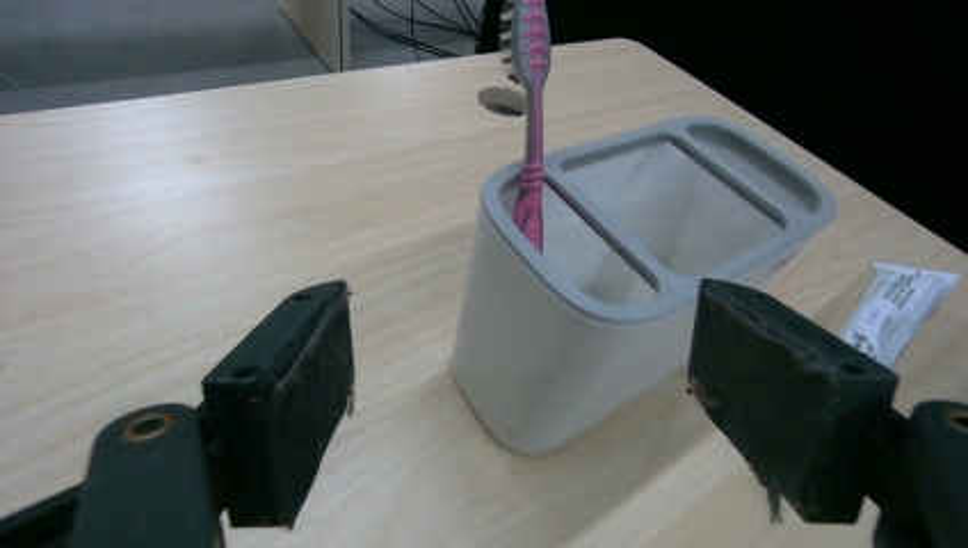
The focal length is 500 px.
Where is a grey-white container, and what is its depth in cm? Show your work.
Pixel: (681, 204)
Endpoints: (464, 391), (734, 126)
Apparent span = sqrt((734 - 464)^2 + (391 - 126)^2) = 378 px
Actual span: about 17.9 cm
Distance from the camera = focal length * actual span / apparent span = 500 * 17.9 / 378 = 23.7 cm
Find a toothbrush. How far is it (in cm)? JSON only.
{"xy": [526, 35], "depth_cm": 16.5}
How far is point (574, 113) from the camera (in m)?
0.455
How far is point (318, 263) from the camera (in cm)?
28.1
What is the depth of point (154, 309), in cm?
24.3
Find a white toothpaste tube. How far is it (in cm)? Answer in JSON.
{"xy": [905, 291], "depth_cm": 31.9}
